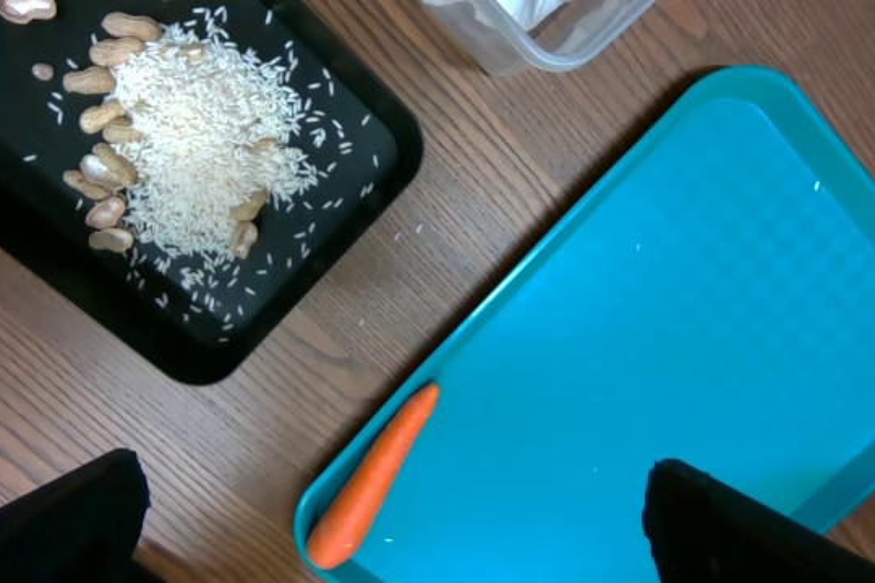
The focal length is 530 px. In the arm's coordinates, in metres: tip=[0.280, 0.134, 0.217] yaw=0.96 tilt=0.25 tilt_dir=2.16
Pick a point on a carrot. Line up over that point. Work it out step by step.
Carrot: at (342, 527)
Where the gripper would land: (360, 267)
Error right in the image ≈ -0.012 m
Error up in the image ≈ -0.157 m
Image right, in the arm's axes = (cos(yaw), sin(yaw)) = (cos(0.96), sin(0.96)) = (0.574, 0.819)
Image up, in the arm's axes = (-sin(yaw), cos(yaw)) = (-0.819, 0.574)
Move = error right · image right + error up · image up = -0.012 · (0.574, 0.819) + (-0.157) · (-0.819, 0.574) = (0.122, -0.100) m
Target = tip + move = (0.280, 0.134) + (0.122, -0.100) = (0.402, 0.034) m
Distance to move = √(0.122² + (-0.100)²) = 0.158 m
Lined up before the move (within 0.02 m)? 0.158 ≥ 0.02, so no
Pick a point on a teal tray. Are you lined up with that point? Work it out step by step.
Teal tray: at (692, 332)
Where the gripper would land: (360, 267)
Error right in the image ≈ 0.216 m
Error up in the image ≈ -0.043 m
Image right, in the arm's axes = (cos(yaw), sin(yaw)) = (cos(0.96), sin(0.96)) = (0.574, 0.819)
Image up, in the arm's axes = (-sin(yaw), cos(yaw)) = (-0.819, 0.574)
Move = error right · image right + error up · image up = 0.216 · (0.574, 0.819) + (-0.043) · (-0.819, 0.574) = (0.159, 0.152) m
Target = tip + move = (0.280, 0.134) + (0.159, 0.152) = (0.439, 0.286) m
Distance to move = √(0.159² + 0.152²) = 0.220 m
Lined up (within 0.02 m)? 0.220 ≥ 0.02, so no
